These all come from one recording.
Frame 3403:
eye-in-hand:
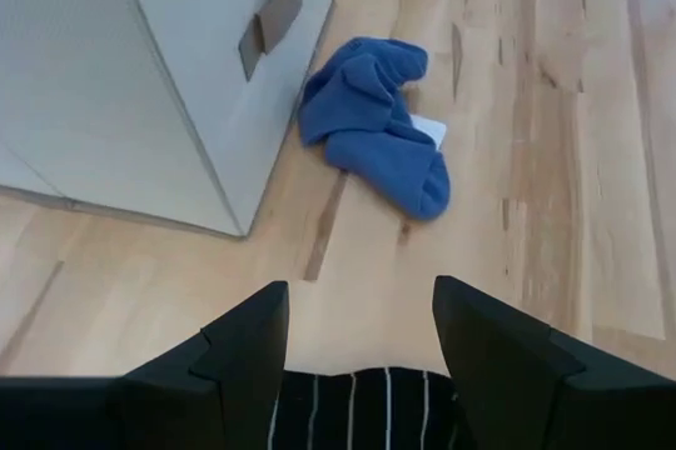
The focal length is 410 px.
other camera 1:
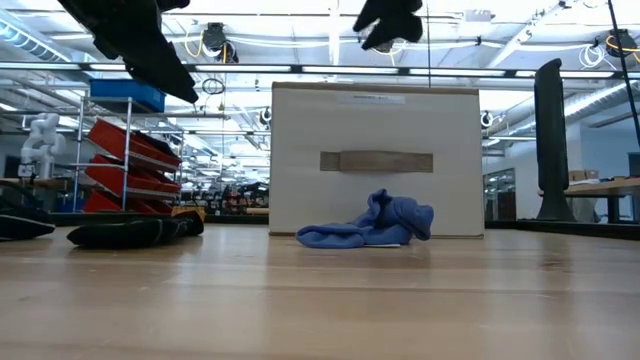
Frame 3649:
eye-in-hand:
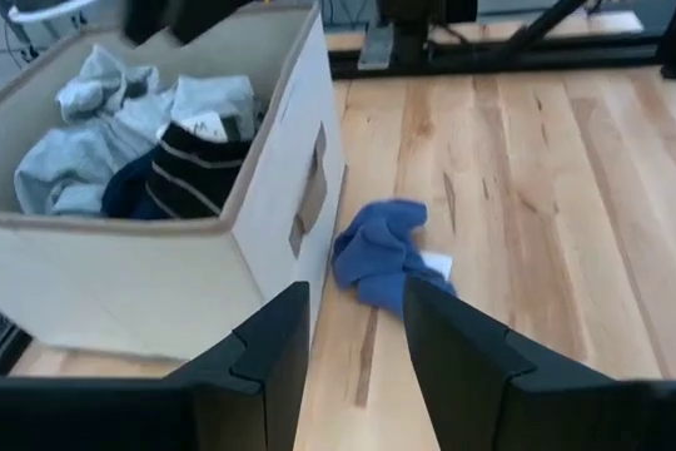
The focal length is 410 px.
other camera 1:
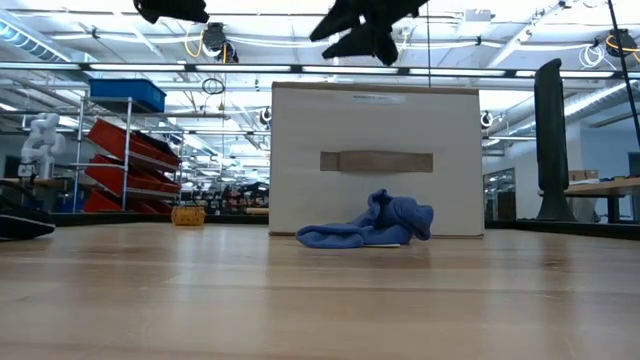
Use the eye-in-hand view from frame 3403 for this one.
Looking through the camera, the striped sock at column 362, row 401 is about 23 cm away.
